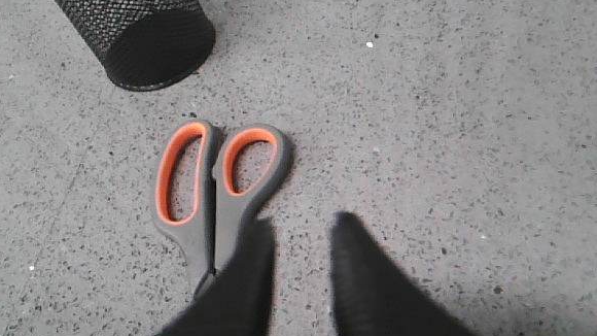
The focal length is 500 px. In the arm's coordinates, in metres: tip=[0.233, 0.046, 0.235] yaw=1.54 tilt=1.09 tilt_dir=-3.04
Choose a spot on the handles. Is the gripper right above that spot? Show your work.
Handles: pixel (215, 180)
Spot straight below the gripper: below the image
Offset right in the image ≈ -0.078 m
Offset up in the image ≈ 0.103 m
Image right, in the arm's axes = (cos(yaw), sin(yaw)) = (cos(1.54), sin(1.54)) = (0.031, 1.000)
Image up, in the arm's axes = (-sin(yaw), cos(yaw)) = (-1.000, 0.031)
Move = offset right × image right + offset up × image up = -0.078 × (0.031, 1.000) + 0.103 × (-1.000, 0.031) = (-0.105, -0.075) m
New position = tip + move = (0.233, 0.046) + (-0.105, -0.075) = (0.128, -0.029) m
Length of the move = √((-0.105)² + (-0.075)²) = 0.129 m
Lined up (within 0.02 m)? 0.129 ≥ 0.02, so no
